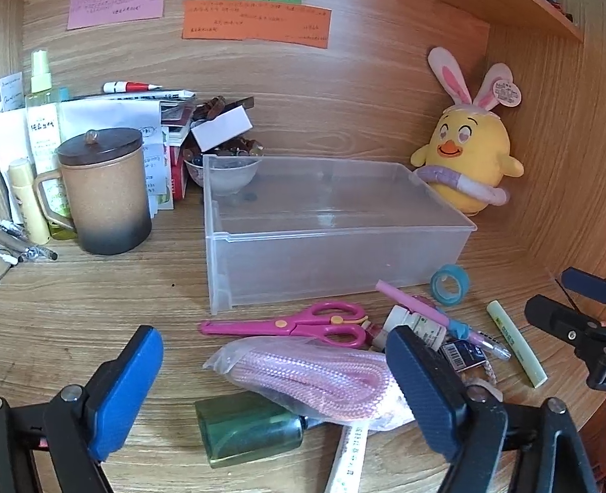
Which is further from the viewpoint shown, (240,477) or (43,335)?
(43,335)

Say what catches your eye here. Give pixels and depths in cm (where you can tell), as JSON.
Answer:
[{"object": "small blue tape roll", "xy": [450, 284]}, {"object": "clear plastic bin", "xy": [325, 242]}, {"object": "white ruler", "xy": [348, 465], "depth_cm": 14.6}, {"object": "green glass bottle", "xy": [249, 430]}]

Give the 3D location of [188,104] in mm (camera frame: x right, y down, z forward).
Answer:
(-135, -172, 329)

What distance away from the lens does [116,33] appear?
297 millimetres

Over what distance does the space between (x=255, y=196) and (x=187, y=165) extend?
0.10m

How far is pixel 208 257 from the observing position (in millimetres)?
209

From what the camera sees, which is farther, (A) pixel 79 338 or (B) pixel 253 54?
(B) pixel 253 54

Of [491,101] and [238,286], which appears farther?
[491,101]

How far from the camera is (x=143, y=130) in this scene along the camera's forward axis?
0.29 meters

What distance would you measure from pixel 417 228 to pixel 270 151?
29.0 centimetres

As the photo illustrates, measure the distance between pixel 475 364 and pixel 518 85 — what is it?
466 millimetres

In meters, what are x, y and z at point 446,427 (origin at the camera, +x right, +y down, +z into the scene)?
(0.037, 0.045, 0.062)

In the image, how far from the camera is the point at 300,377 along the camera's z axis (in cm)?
14.7

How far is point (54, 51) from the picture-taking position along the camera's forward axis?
0.892 ft

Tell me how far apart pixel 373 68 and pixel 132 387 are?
0.51m

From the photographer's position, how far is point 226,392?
0.621ft

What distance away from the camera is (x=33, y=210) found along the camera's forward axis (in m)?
0.24

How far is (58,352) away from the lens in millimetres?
176
